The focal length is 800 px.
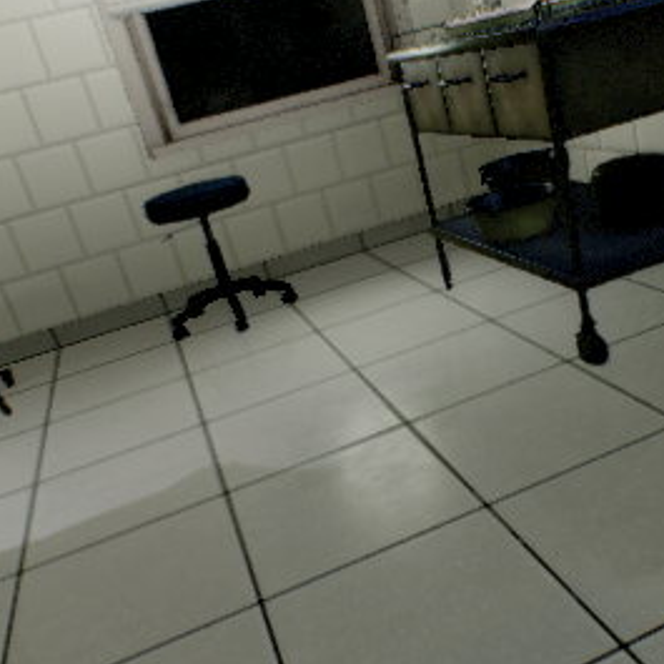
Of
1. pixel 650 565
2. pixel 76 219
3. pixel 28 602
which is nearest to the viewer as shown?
pixel 650 565

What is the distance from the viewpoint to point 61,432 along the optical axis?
2.80 meters

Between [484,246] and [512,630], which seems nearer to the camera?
[512,630]

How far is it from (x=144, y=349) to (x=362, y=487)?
1807 mm

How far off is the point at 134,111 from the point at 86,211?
1.61 feet

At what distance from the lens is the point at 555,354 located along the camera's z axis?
7.51ft

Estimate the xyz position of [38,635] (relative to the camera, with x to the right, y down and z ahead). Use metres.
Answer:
(-0.59, 0.62, 1.71)

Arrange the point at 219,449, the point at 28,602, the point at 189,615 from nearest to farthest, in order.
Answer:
the point at 189,615 → the point at 28,602 → the point at 219,449

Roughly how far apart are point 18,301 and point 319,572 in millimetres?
2598

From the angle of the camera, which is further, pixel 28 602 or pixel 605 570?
pixel 28 602

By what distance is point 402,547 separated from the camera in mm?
1624

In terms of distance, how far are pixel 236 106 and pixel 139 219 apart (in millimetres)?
707

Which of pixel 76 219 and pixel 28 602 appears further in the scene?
pixel 76 219

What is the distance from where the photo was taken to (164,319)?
384cm

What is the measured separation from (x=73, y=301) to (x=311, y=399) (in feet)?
5.81

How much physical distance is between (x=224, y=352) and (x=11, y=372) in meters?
0.93

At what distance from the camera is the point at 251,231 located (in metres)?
3.93

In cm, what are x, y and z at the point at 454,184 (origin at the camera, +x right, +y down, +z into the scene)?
(65, -77, 413)

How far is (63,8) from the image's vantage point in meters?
3.51

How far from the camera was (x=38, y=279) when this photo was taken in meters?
3.76

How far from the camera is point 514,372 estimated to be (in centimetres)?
225

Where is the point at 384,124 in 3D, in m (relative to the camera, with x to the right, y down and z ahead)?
(0.28, -1.02, 3.96)

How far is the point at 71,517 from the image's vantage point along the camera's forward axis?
2177 mm
